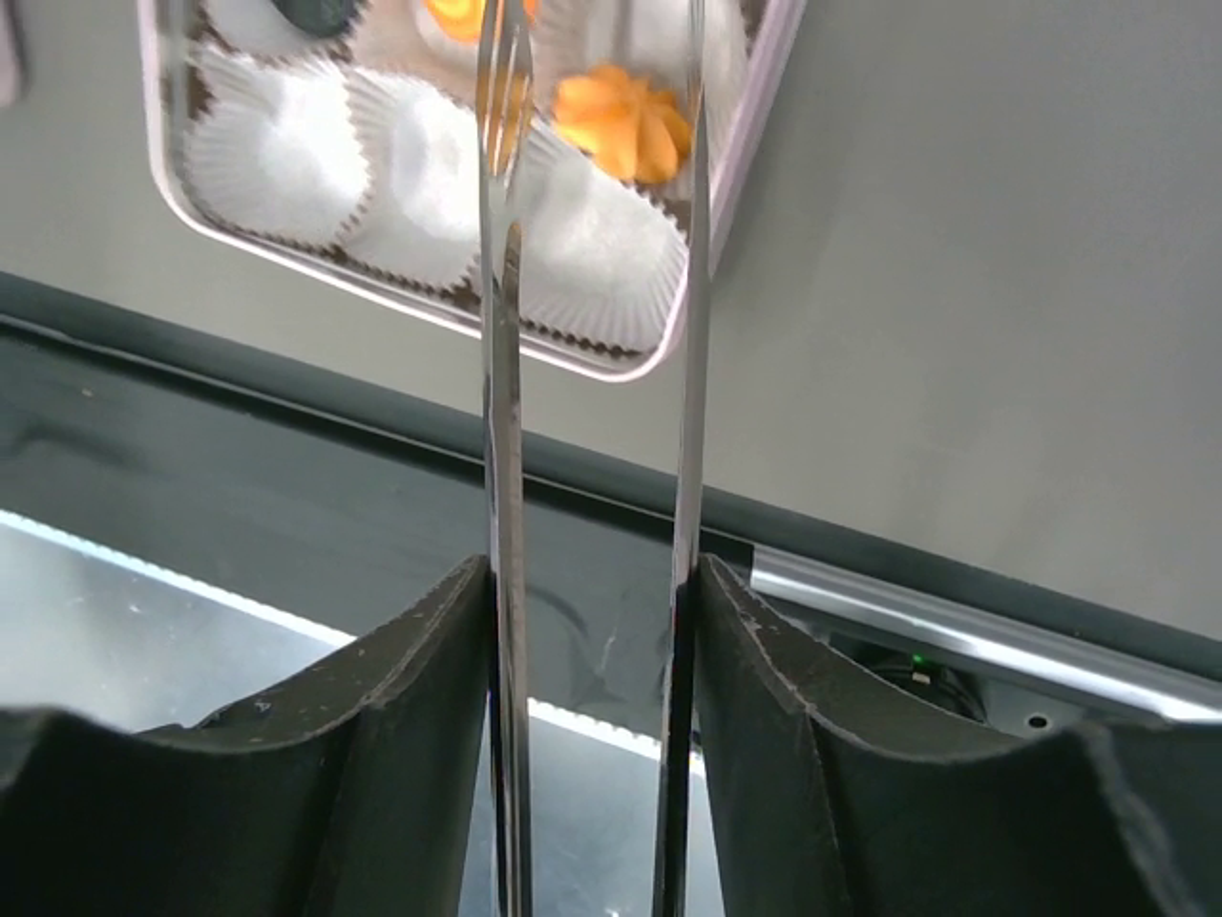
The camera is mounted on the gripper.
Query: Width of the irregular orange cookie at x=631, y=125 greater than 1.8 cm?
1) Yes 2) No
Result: 1
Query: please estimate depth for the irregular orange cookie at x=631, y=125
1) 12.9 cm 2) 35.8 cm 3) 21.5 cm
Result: 3
